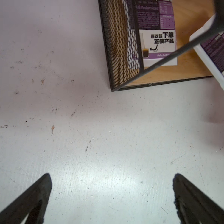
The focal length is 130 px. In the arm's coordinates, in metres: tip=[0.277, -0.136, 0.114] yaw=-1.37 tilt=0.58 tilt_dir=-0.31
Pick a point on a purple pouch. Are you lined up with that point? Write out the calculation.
Purple pouch: at (218, 50)
Going straight down, the gripper lands at: (90, 147)
Offset right in the picture: about 0.206 m
Offset up in the picture: about 0.147 m
Picture right, in the arm's axes = (cos(yaw), sin(yaw)) = (cos(-1.37), sin(-1.37)) = (0.199, -0.980)
Picture up, in the arm's axes = (-sin(yaw), cos(yaw)) = (0.980, 0.199)
Move = offset right * picture right + offset up * picture up = 0.206 * (0.199, -0.980) + 0.147 * (0.980, 0.199) = (0.185, -0.173) m
Target = tip + move = (0.277, -0.136) + (0.185, -0.173) = (0.462, -0.309) m
Length of the move = sqrt(0.185^2 + (-0.173)^2) = 0.253 m
Lined up (within 0.02 m)? 0.253 >= 0.02, so no
